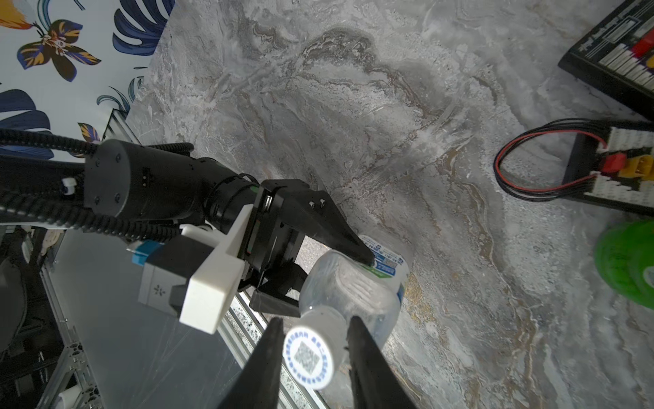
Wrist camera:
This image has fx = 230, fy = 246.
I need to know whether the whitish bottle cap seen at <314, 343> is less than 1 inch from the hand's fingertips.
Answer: yes
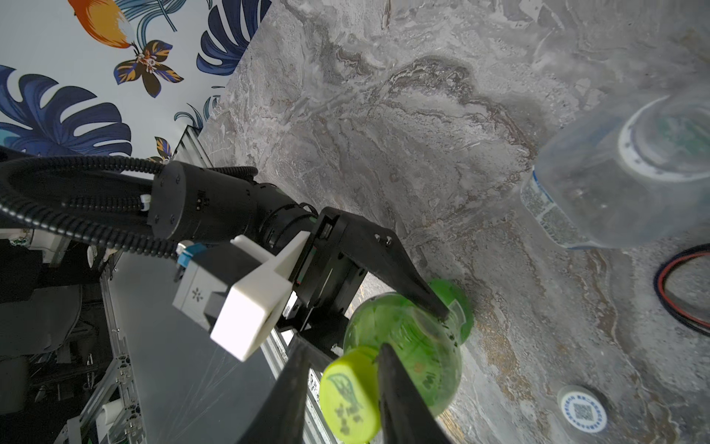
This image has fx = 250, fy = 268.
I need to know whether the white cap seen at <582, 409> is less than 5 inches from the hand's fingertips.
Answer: no
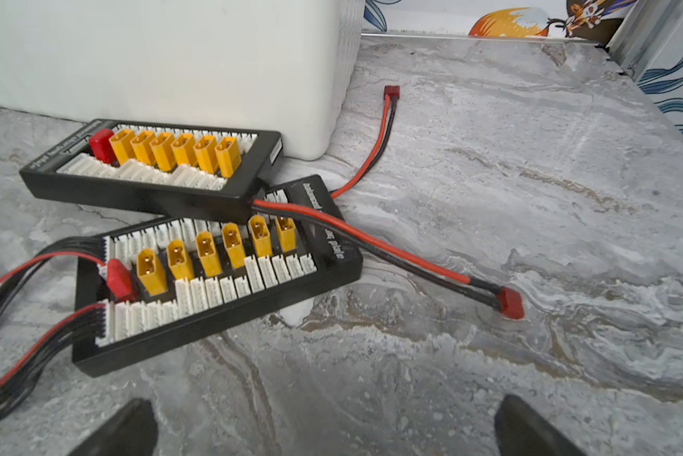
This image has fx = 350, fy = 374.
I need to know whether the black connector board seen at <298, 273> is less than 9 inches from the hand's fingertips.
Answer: yes
